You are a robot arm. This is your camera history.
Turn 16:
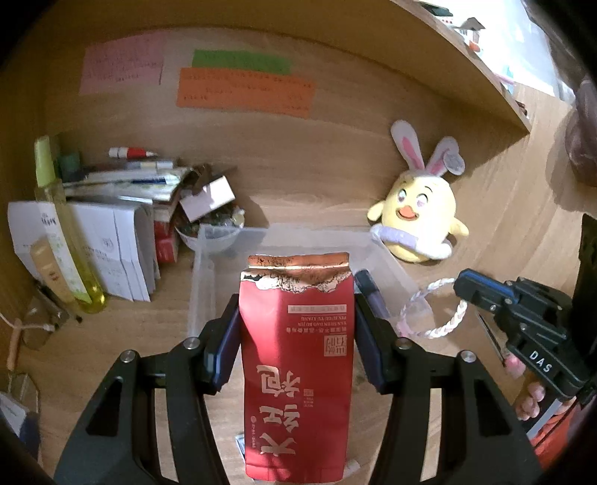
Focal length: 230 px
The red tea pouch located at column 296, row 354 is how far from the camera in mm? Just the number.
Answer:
97
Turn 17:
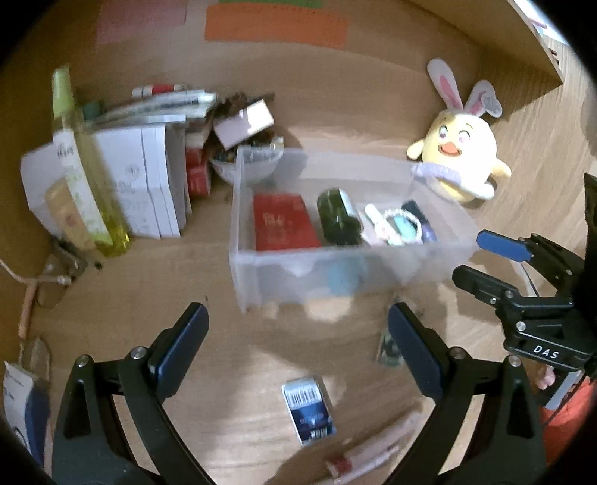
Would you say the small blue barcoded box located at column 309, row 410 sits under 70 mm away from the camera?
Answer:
no
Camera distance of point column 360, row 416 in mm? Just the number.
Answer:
137
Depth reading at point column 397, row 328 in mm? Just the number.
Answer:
96
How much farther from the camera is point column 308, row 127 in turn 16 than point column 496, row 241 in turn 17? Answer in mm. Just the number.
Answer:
193
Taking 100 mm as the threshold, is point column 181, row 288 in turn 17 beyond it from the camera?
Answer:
yes
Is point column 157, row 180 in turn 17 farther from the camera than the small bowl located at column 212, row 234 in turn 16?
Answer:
no
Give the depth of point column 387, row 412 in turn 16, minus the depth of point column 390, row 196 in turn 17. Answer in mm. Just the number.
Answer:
-145
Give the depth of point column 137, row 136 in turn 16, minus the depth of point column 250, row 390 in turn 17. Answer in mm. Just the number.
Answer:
112
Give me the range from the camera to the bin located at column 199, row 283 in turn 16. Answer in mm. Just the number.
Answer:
204
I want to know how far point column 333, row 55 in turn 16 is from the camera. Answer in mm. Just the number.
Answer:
276
